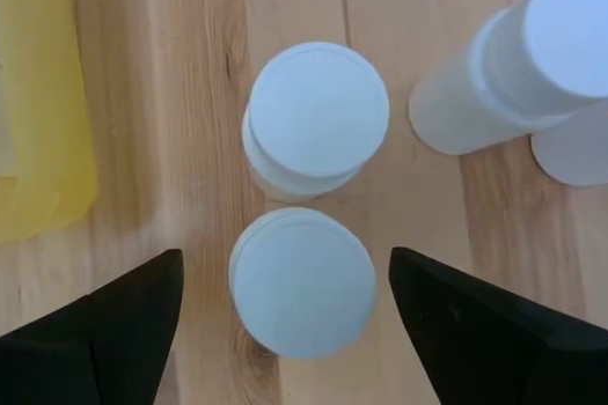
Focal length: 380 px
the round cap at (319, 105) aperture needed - 35 mm
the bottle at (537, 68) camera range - 96 mm
